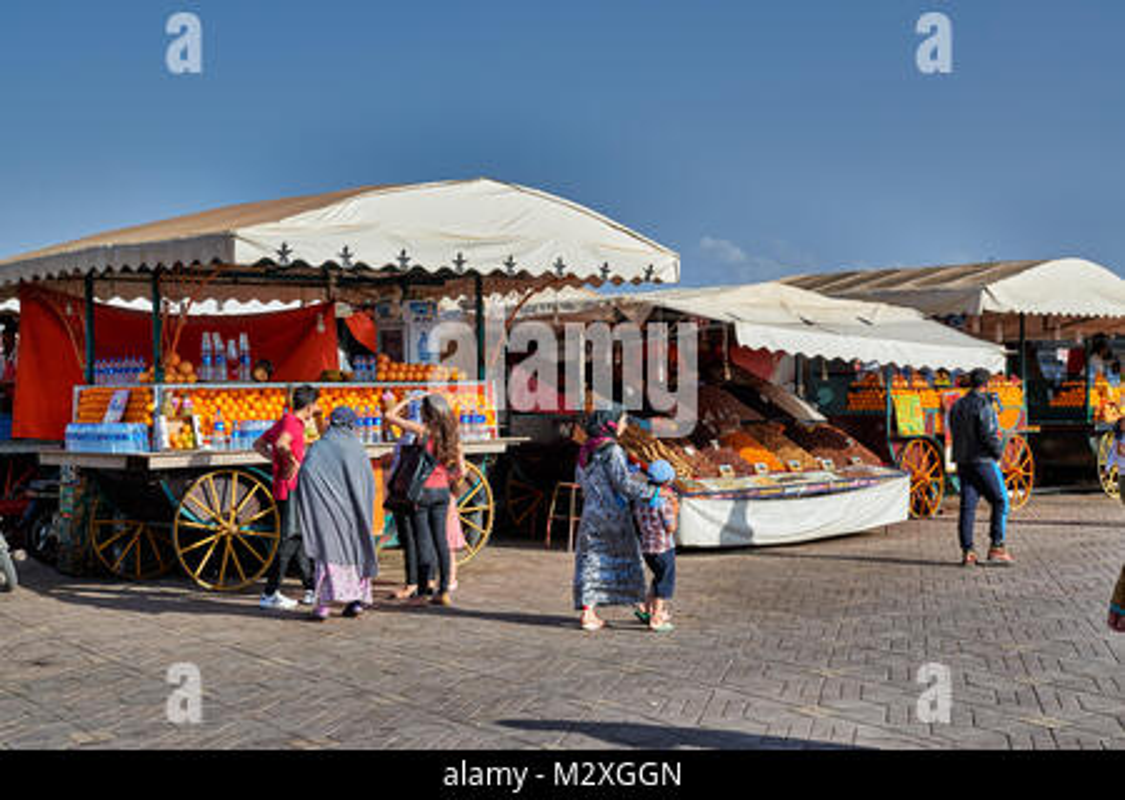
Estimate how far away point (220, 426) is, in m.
9.539
